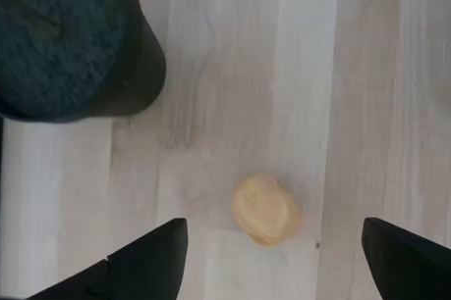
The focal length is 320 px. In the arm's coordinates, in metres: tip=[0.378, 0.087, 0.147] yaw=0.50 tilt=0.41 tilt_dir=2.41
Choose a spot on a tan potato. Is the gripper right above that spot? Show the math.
Tan potato: pixel (267, 214)
Spot straight below the gripper: (287, 212)
Error right in the picture: about -0.014 m
Error up in the picture: about 0.000 m
Picture right, in the arm's axes = (cos(yaw), sin(yaw)) = (cos(0.50), sin(0.50)) = (0.878, 0.479)
Picture up, in the arm's axes = (-sin(yaw), cos(yaw)) = (-0.479, 0.878)
Move = error right * picture right + error up * picture up = -0.014 * (0.878, 0.479) + 0.000 * (-0.479, 0.878) = (-0.012, -0.007) m
New position = tip + move = (0.378, 0.087) + (-0.012, -0.007) = (0.366, 0.080) m
Length of the move = sqrt((-0.012)^2 + (-0.007)^2) = 0.014 m
Lined up (within 0.02 m)? 0.014 < 0.02, so yes
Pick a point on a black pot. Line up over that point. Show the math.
Black pot: pixel (127, 89)
Spot straight below the gripper: (287, 212)
Error right in the picture: about -0.101 m
Error up in the picture: about 0.082 m
Picture right, in the arm's axes = (cos(yaw), sin(yaw)) = (cos(0.50), sin(0.50)) = (0.878, 0.479)
Picture up, in the arm's axes = (-sin(yaw), cos(yaw)) = (-0.479, 0.878)
Move = error right * picture right + error up * picture up = -0.101 * (0.878, 0.479) + 0.082 * (-0.479, 0.878) = (-0.128, 0.024) m
New position = tip + move = (0.378, 0.087) + (-0.128, 0.024) = (0.250, 0.111) m
Length of the move = sqrt((-0.128)^2 + 0.024^2) = 0.130 m
Lined up already (within 0.02 m)? 0.130 >= 0.02, so no
